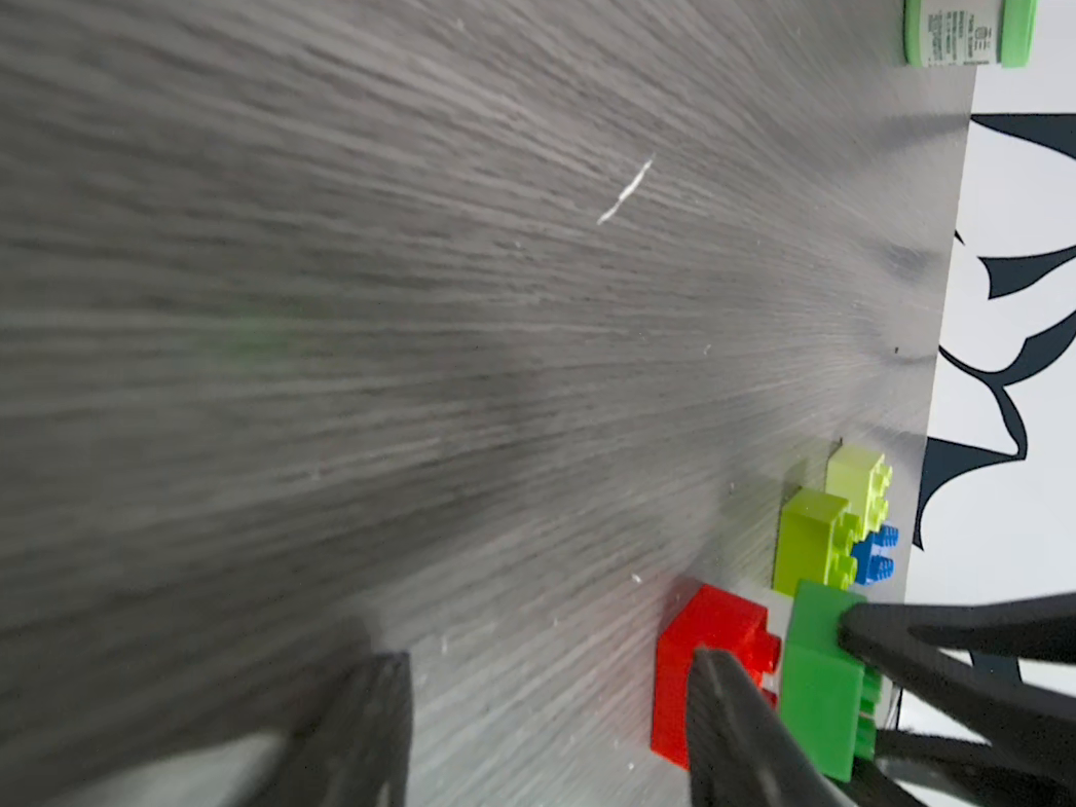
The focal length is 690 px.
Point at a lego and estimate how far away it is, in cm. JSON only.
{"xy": [829, 685], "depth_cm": 17.2}
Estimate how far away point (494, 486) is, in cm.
11.3
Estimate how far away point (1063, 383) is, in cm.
67.5
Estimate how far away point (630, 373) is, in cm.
14.8
